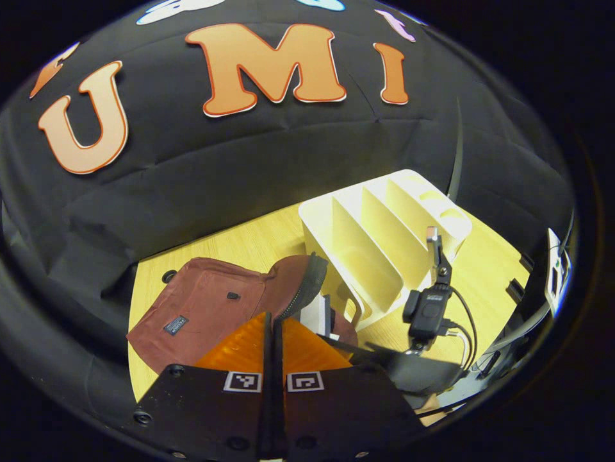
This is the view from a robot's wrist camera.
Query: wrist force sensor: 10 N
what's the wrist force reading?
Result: The wrist force sensor reads 10 N.
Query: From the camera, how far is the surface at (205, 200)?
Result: 51.0 centimeters
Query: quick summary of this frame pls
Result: A gripper with orange fingers is over a wooden table holding a maroon fabric item and a cream compartment tray, with a black cloth backdrop behind.
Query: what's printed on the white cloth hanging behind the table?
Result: Cloth is black; letters read UMI.
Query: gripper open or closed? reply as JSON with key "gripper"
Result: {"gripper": "closed"}
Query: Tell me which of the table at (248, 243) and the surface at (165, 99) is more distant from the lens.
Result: the table at (248, 243)
